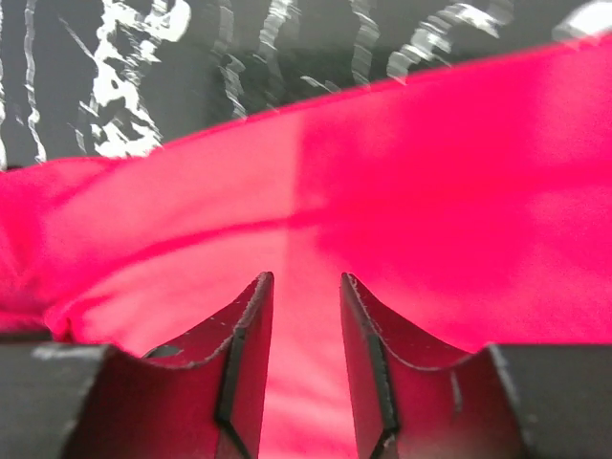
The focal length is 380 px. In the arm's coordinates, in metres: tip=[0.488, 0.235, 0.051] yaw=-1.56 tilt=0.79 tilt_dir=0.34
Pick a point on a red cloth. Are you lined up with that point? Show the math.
Red cloth: pixel (455, 186)
Where the gripper would land if lowered straight down: (321, 270)
Offset right in the image ≈ 0.056 m
Offset up in the image ≈ 0.037 m
Image right, in the arm's axes = (cos(yaw), sin(yaw)) = (cos(-1.56), sin(-1.56)) = (0.011, -1.000)
Image up, in the arm's axes = (-sin(yaw), cos(yaw)) = (1.000, 0.011)
Move = offset right × image right + offset up × image up = 0.056 × (0.011, -1.000) + 0.037 × (1.000, 0.011) = (0.038, -0.056) m
Goal = tip + move = (0.488, 0.235) + (0.038, -0.056) = (0.526, 0.179) m
Length of the move = √(0.038² + (-0.056)²) = 0.068 m
Lined up (within 0.02 m)? 0.068 ≥ 0.02, so no
